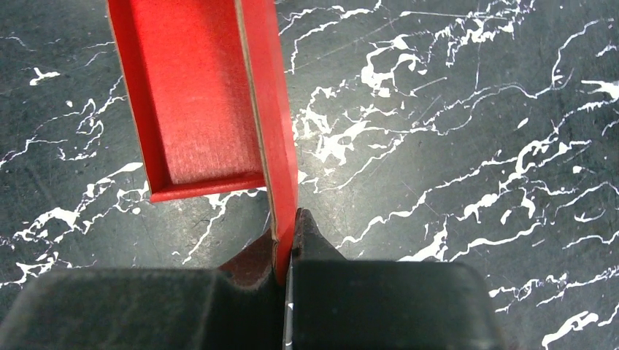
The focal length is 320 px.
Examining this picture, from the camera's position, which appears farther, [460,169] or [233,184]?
[460,169]

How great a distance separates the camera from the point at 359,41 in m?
0.204

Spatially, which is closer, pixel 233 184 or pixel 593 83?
pixel 233 184

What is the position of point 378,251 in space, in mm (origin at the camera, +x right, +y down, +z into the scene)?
(47, 51, 219)

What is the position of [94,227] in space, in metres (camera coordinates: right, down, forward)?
(-0.130, 0.030, 0.189)

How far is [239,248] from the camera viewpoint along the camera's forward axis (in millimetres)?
204

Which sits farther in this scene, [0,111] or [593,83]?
[593,83]

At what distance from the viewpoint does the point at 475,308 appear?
3.1cm

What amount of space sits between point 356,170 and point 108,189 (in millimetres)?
154

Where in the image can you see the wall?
[274, 109]

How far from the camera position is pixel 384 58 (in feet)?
0.680

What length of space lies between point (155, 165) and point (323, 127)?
10.4 cm

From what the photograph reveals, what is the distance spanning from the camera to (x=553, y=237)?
239mm

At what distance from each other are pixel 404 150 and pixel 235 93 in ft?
0.380

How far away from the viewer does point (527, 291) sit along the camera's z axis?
24.0 centimetres

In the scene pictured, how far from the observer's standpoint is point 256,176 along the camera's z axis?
7.50 inches

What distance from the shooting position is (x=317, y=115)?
0.204 m

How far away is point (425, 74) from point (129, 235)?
0.217 meters
